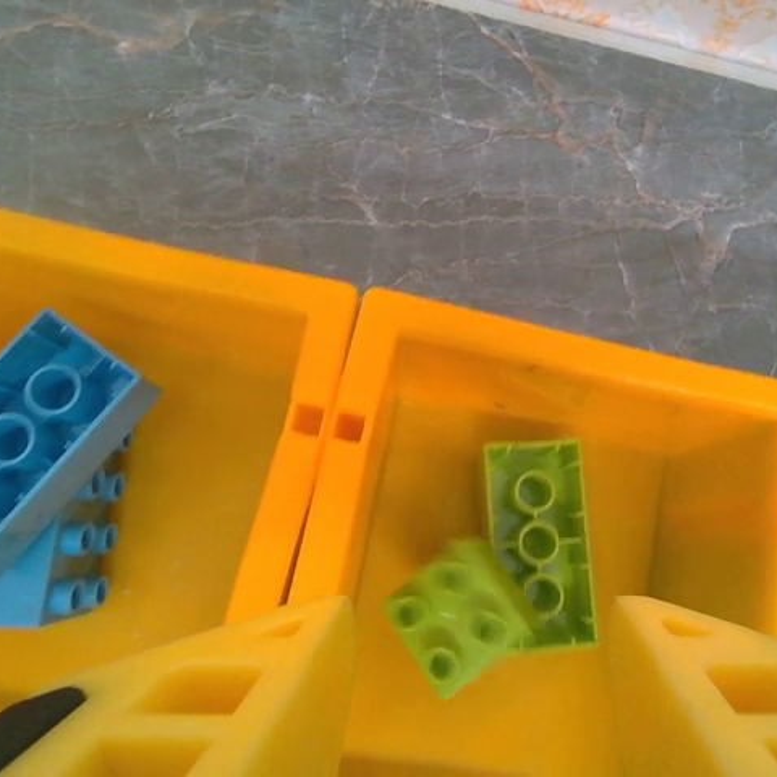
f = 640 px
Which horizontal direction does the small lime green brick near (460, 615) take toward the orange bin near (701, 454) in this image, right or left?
right
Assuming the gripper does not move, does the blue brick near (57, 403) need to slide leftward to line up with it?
No.
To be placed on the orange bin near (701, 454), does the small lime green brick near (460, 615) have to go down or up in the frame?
up
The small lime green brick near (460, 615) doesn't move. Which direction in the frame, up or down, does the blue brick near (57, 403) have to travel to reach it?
down
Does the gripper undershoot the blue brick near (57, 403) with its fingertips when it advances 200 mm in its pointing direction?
No.
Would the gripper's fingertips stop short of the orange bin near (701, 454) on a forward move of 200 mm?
No.
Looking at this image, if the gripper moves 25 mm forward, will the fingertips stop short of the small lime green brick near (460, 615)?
Yes.
